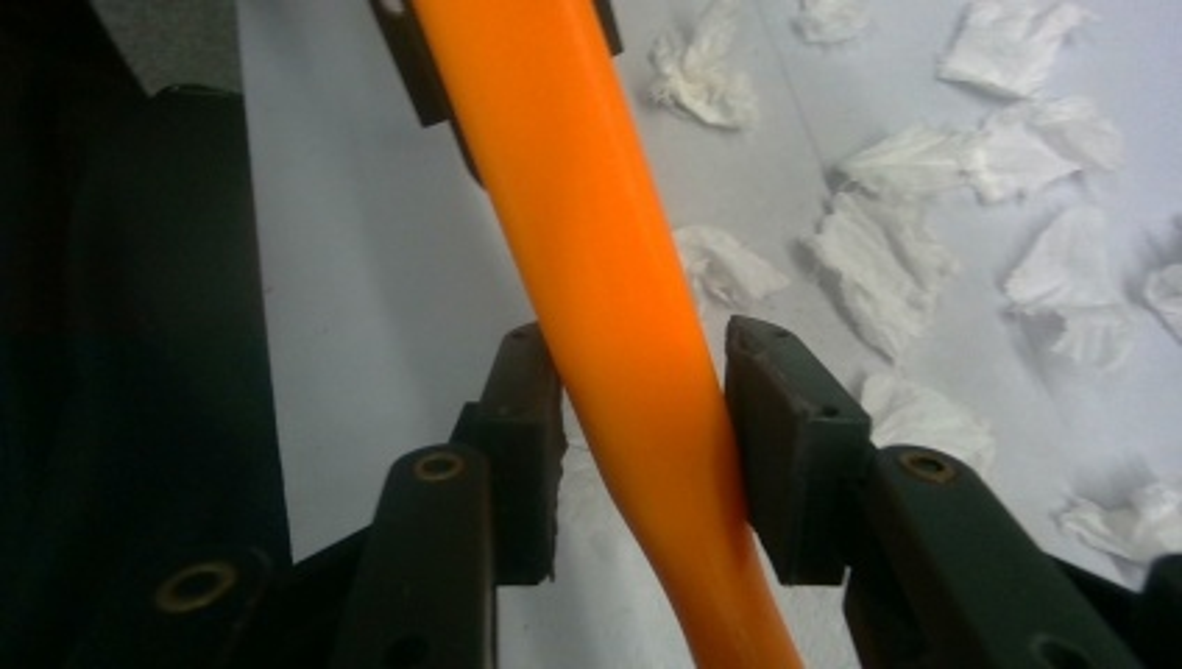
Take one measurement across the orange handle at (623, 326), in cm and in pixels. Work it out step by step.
Actual size ≈ 2.1 cm
Endpoints: (552, 355), (689, 301)
Apparent size = √((689 - 552)² + (355 - 301)²) = 147 px
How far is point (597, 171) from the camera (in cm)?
7.8
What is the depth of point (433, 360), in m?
0.20
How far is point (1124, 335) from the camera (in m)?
0.20
